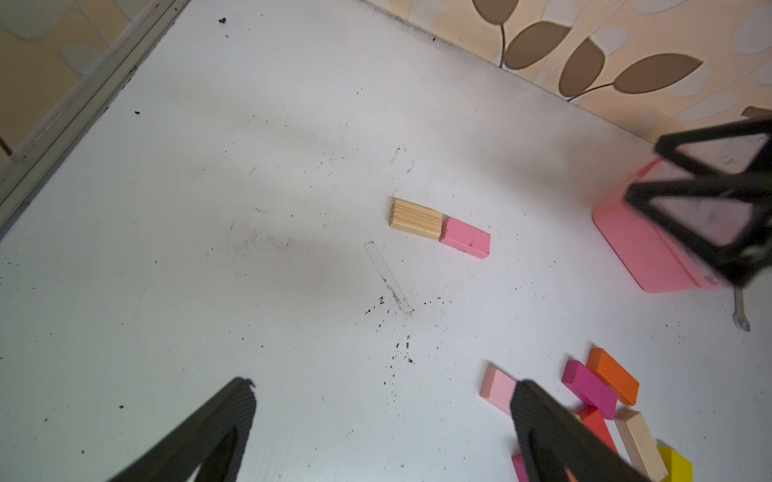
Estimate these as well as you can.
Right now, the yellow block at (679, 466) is 17.1in from the gripper tips.
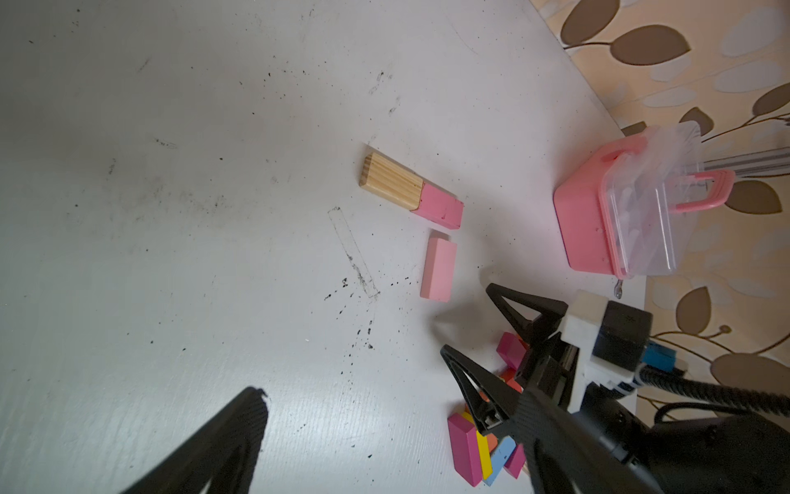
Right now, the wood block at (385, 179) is 7.4in from the gripper tips.
